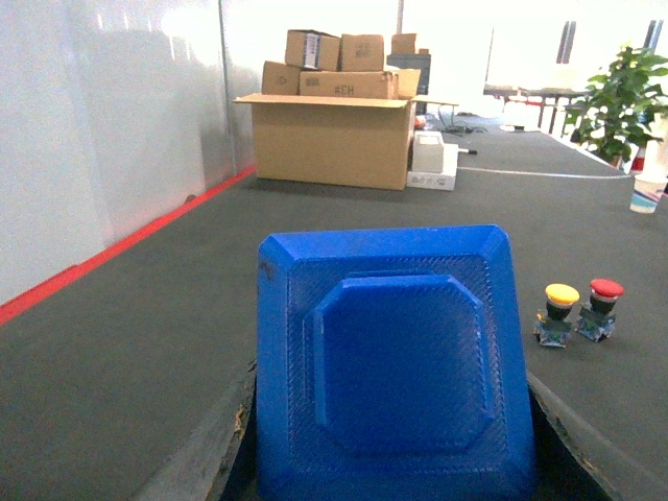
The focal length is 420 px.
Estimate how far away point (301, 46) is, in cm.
120.0
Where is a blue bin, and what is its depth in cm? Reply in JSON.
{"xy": [392, 391], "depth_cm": 6.8}
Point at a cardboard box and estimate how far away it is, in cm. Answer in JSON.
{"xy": [311, 49], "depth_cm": 119.8}
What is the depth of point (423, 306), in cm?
6.8
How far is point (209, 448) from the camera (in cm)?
6.2
